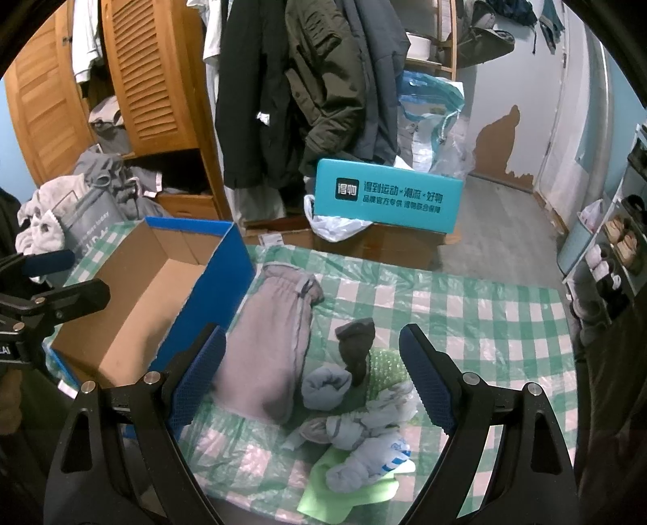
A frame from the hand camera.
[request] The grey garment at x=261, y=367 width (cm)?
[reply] approximately 9.7 cm
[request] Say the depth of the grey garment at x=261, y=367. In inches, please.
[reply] approximately 10.8 in
